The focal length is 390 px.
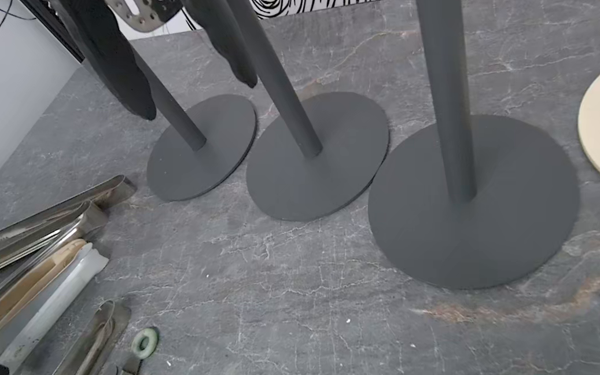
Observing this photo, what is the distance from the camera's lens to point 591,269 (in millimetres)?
216

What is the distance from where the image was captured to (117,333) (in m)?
0.341

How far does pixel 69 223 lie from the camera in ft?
1.459

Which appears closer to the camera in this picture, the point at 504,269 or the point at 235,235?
the point at 504,269

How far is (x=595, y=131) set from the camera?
0.856ft

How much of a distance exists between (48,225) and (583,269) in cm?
51.5

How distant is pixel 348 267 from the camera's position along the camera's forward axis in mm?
285

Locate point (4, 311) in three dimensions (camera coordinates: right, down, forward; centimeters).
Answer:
(-30.1, 12.0, 40.2)

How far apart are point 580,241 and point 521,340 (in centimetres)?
7.1

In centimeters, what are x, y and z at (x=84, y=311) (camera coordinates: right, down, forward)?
(-20.7, 11.4, 37.6)

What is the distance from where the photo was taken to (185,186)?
414 millimetres

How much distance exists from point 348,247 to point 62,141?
0.500 meters

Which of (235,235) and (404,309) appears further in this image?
(235,235)

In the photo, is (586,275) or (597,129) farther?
(597,129)

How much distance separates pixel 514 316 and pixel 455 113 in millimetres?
117

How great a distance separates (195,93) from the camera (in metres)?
0.517

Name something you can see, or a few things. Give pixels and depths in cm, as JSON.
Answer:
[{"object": "empty dark grey rack", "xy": [442, 69], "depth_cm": 19.9}]

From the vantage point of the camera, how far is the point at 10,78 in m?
0.711
